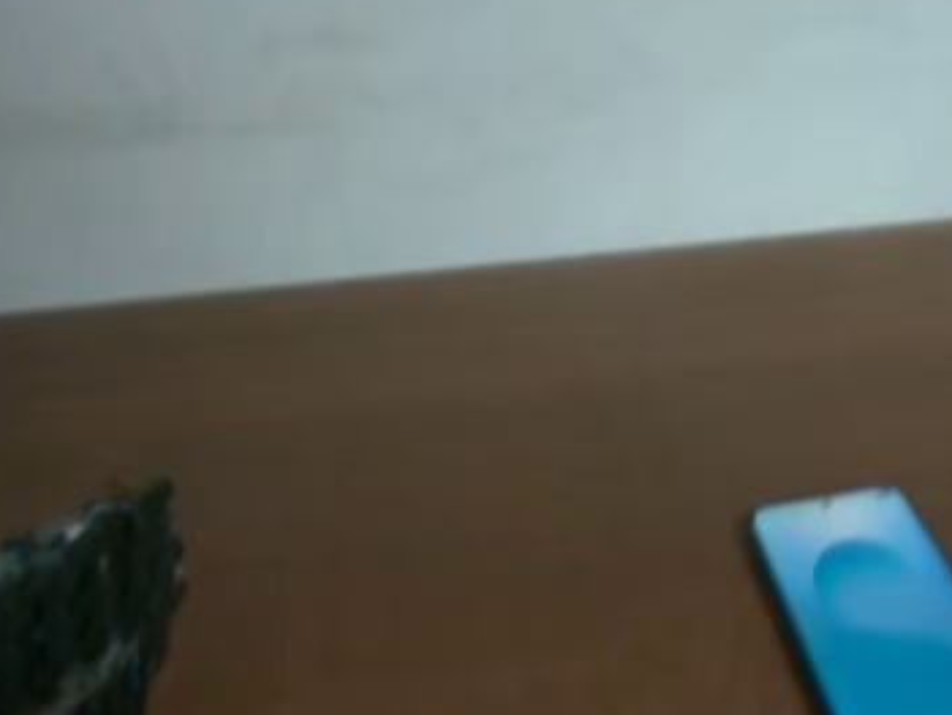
**Question:** need to line up on the phone, how much each way
Answer in centimeters.
**Answer:** right 11.9 / down 22.3

